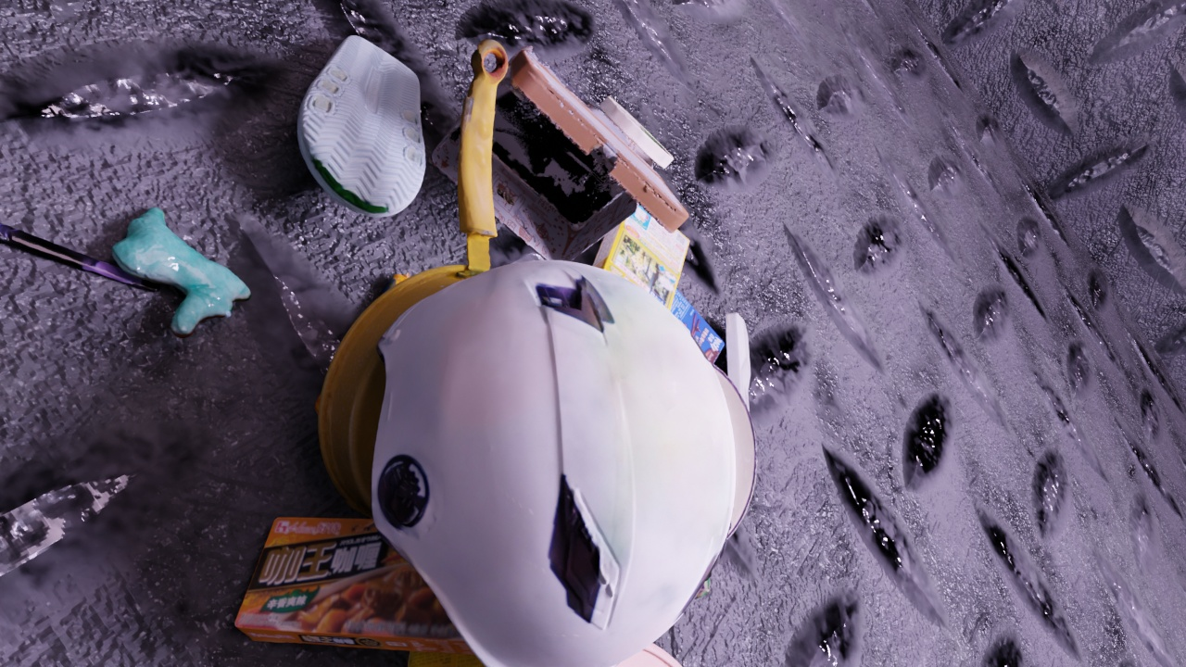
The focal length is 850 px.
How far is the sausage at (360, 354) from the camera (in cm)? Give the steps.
Edge pixels: (395, 274), (345, 431)
True size ≈ 12.9 cm
Size in pixels = √((395 - 345)² + (431 - 274)²) = 165 px
Distance from the camera = focal length · true size / size in pixels = 850 · 12.9 / 165 = 66.5 cm
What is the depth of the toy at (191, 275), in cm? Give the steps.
Edge pixels: (134, 218), (228, 316)
True size ≈ 9.3 cm
Size in pixels = √((228 - 134)² + (316 - 218)²) = 136 px
Distance from the camera = focal length · true size / size in pixels = 850 · 9.3 / 136 = 58.1 cm
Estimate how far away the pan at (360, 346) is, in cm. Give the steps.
Edge pixels: (508, 60), (324, 461)
True size ≈ 31.8 cm
Size in pixels = √((508 - 324)² + (461 - 60)²) = 441 px
Distance from the camera = focal length · true size / size in pixels = 850 · 31.8 / 441 = 61.3 cm
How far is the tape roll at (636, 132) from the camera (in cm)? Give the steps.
Edge pixels: (603, 100), (668, 165)
True size ≈ 8.7 cm
Size in pixels = √((668 - 603)² + (165 - 100)²) = 92 px
Distance from the camera = focal length · true size / size in pixels = 850 · 8.7 / 92 = 80.4 cm
